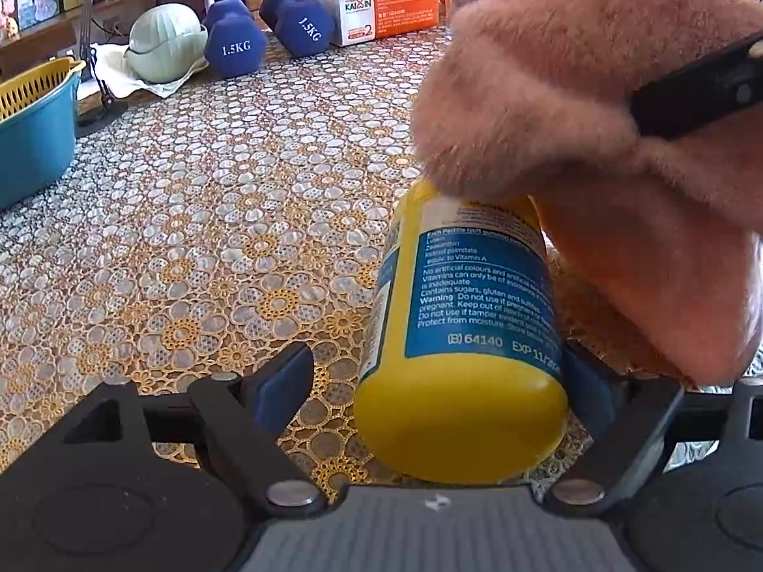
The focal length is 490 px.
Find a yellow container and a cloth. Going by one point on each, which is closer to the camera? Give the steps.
Yellow container: at (460, 397), depth: about 10.7 cm
Cloth: at (522, 109), depth: about 12.8 cm
Comparison: 10.7 < 12.8
Closer to the camera: yellow container
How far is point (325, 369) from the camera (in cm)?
18.6
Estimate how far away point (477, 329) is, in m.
0.118
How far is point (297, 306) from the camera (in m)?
0.213
